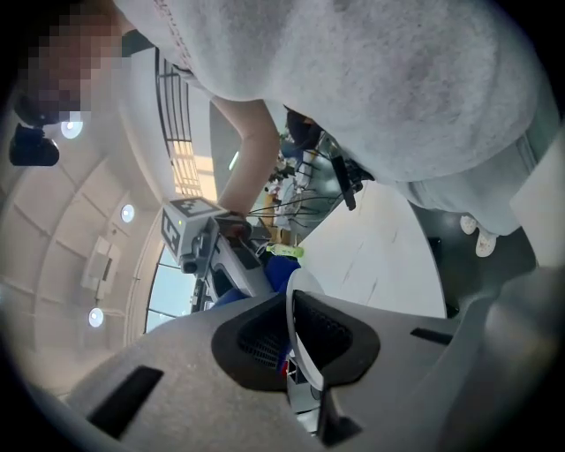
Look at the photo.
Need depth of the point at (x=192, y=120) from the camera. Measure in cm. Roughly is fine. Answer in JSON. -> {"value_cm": 213}
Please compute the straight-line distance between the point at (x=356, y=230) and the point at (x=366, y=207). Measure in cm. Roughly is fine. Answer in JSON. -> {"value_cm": 11}
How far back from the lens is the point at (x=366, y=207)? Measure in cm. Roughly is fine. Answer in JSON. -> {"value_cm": 51}
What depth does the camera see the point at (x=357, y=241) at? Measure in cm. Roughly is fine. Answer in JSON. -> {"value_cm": 52}
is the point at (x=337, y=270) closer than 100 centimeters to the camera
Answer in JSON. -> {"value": true}
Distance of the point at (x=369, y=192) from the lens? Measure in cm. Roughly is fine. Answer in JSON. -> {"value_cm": 51}
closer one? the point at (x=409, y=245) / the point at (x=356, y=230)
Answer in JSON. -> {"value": "point at (x=409, y=245)"}
